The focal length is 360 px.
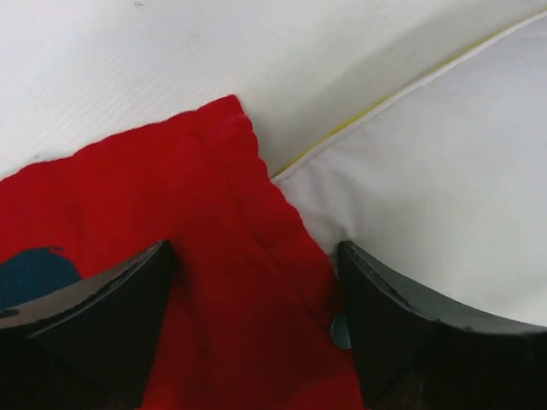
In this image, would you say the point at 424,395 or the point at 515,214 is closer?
the point at 424,395

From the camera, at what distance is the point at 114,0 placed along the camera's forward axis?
0.603 ft

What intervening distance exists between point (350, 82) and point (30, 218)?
172 mm

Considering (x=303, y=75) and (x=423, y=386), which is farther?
(x=303, y=75)

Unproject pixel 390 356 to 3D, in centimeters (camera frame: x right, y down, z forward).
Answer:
(2.8, 3.7, 8.6)

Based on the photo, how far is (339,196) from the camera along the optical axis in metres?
0.167

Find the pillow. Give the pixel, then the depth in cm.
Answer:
(452, 186), 16.8 cm

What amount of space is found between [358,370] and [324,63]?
15.1 cm

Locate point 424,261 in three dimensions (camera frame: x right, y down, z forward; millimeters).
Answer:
(70, 27, 167)

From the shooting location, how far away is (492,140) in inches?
6.72

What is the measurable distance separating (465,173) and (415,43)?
7.8cm

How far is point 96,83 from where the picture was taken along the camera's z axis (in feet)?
0.607

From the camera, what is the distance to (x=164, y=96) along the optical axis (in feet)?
0.609

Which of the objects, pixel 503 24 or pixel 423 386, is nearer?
pixel 423 386

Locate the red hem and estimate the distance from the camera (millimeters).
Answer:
[207, 221], 156 millimeters

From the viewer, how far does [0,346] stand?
0.177 ft

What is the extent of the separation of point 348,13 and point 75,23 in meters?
0.144

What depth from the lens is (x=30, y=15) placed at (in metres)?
0.182

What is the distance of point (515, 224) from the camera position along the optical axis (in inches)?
6.68

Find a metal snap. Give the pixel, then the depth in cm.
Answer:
(339, 330), 14.8 cm
